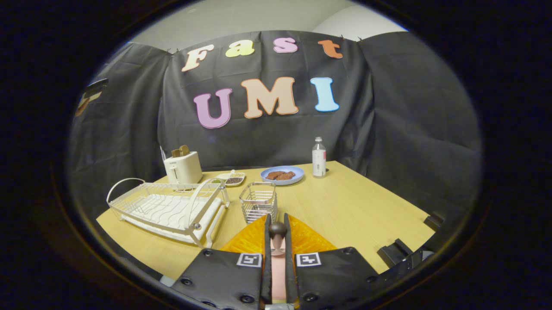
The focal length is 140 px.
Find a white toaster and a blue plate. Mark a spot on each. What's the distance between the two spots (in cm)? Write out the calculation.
White toaster: pixel (183, 167), depth ≈ 52.8 cm
Blue plate: pixel (282, 168), depth ≈ 74.5 cm
Gap in the image plane ≈ 44.8 cm
Depth gap = 74.5 - 52.8 = 21.7 cm
Total distance = sqrt(gap in the image plane^2 + depth gap^2) = sqrt(44.8^2 + 21.7^2) = 49.8 cm
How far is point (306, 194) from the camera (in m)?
0.501
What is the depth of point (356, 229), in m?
0.274
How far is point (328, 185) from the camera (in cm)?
54.5
